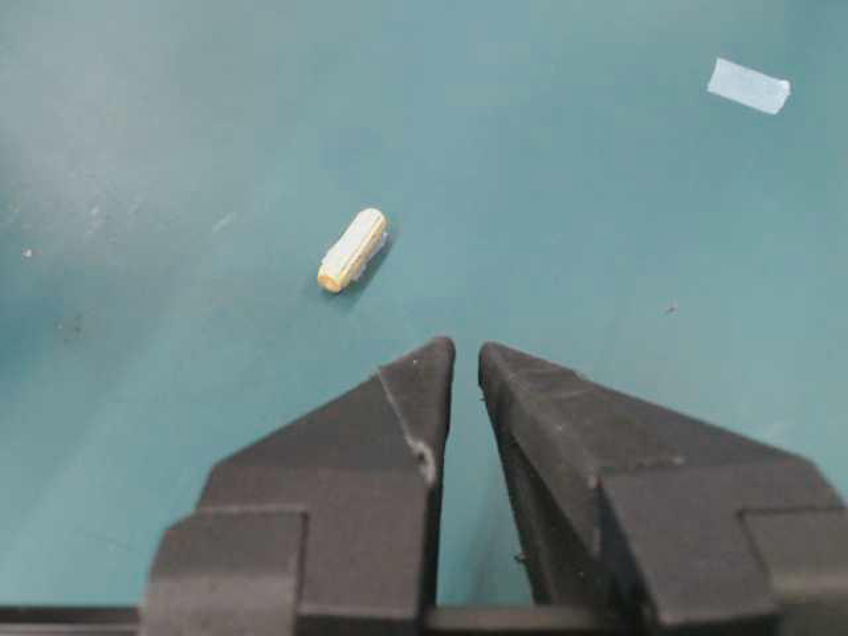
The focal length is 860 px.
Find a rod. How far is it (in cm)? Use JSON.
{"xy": [351, 249], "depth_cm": 21.8}
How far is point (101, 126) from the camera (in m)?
0.237
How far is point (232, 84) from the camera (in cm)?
25.3
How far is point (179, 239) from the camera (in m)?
0.223
